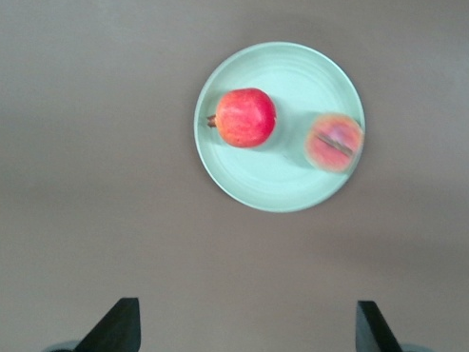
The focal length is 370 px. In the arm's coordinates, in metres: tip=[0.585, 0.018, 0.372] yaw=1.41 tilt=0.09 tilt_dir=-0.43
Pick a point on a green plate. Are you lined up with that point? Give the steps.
Green plate: pixel (283, 173)
Going straight down, the gripper lands at: (271, 164)
Offset right in the picture ≈ 0.017 m
Offset up in the picture ≈ -0.013 m
Picture right, in the arm's axes = (cos(yaw), sin(yaw)) = (cos(1.41), sin(1.41)) = (0.160, 0.987)
Picture up, in the arm's axes = (-sin(yaw), cos(yaw)) = (-0.987, 0.160)
Move = offset right × picture right + offset up × picture up = 0.017 × (0.160, 0.987) + (-0.013) × (-0.987, 0.160) = (0.016, 0.015) m
Target = tip + move = (0.585, 0.018) + (0.016, 0.015) = (0.601, 0.033) m
Distance to move = √(0.016² + 0.015²) = 0.022 m
Lined up (within 0.02 m)? 0.022 ≥ 0.02, so no
